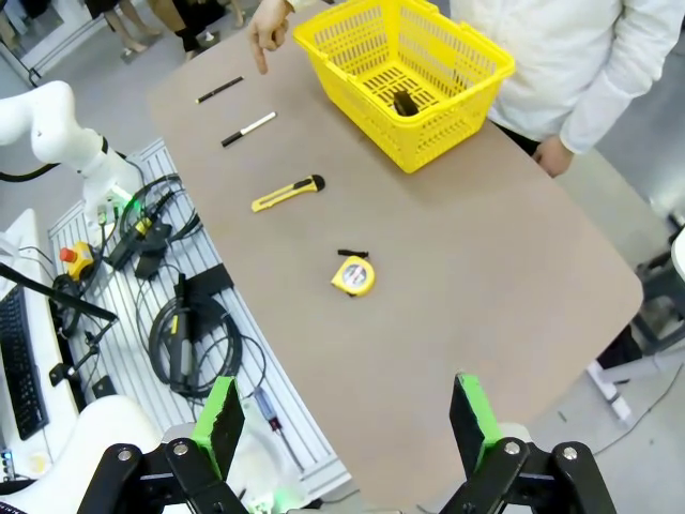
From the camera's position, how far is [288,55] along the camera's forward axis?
0.889 meters

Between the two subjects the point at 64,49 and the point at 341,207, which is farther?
the point at 64,49

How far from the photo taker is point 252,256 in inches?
26.97

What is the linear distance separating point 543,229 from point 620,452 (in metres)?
1.298

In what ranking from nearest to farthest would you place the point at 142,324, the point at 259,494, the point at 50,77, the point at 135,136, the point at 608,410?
the point at 259,494 < the point at 142,324 < the point at 608,410 < the point at 135,136 < the point at 50,77

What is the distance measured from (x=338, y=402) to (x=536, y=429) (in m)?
1.149

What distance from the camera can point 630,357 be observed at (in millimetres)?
1254

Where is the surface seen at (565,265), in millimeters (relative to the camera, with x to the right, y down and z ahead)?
(382, -2, 592)

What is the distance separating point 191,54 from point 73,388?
2.421m

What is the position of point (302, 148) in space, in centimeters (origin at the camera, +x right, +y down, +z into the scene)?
(-8.2, -23.8, 76.0)

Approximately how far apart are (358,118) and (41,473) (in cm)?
110.9

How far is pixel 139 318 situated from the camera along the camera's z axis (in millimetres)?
836

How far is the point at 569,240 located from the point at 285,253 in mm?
507

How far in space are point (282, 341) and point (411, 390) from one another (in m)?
0.221

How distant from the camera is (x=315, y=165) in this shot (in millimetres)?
739

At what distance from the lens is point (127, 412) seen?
1.292 feet

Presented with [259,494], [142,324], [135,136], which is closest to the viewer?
[259,494]

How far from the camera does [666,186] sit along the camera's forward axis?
1.564 m

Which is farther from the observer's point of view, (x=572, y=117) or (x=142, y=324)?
(x=142, y=324)

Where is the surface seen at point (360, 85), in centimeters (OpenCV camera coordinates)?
(2.7, -27.8, 55.4)

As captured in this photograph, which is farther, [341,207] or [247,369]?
[247,369]

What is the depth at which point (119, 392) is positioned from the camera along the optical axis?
2.547ft

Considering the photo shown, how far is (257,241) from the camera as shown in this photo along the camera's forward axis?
0.696 m
